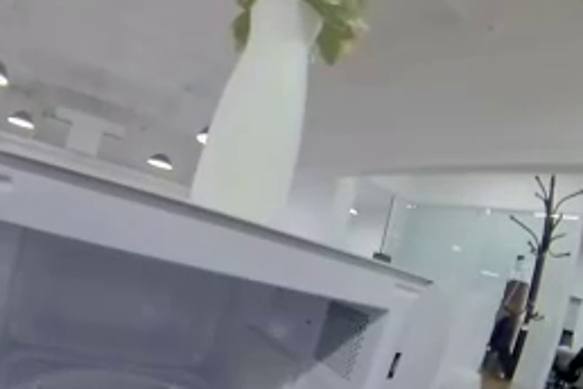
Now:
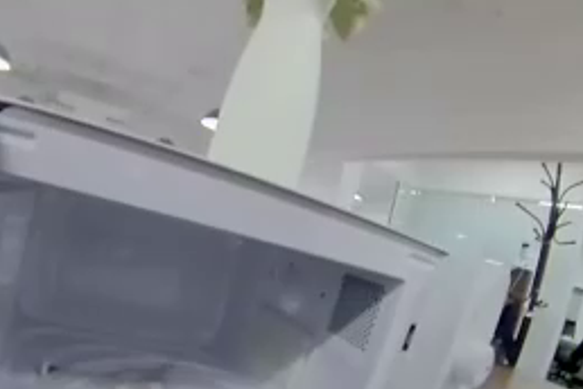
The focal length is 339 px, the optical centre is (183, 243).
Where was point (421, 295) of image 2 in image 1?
[405, 323]
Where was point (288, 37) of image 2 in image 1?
[273, 65]
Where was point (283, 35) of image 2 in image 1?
[268, 62]
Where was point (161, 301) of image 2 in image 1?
[150, 325]
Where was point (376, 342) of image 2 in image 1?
[361, 371]
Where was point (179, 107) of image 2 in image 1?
[176, 123]
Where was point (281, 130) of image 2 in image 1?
[266, 158]
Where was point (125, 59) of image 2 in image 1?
[121, 76]
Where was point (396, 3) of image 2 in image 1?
[386, 23]
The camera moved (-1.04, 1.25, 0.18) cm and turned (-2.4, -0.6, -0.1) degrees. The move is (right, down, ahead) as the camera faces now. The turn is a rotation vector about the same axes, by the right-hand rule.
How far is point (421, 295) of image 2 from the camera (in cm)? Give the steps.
Same point in image 1: (405, 323)
Lens distortion: too large to triangulate
Depth by eye ≈ 23.7 cm
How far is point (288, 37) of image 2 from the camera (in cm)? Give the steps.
Same point in image 1: (273, 65)
Lens distortion: too large to triangulate
Depth by eye ≈ 28.7 cm
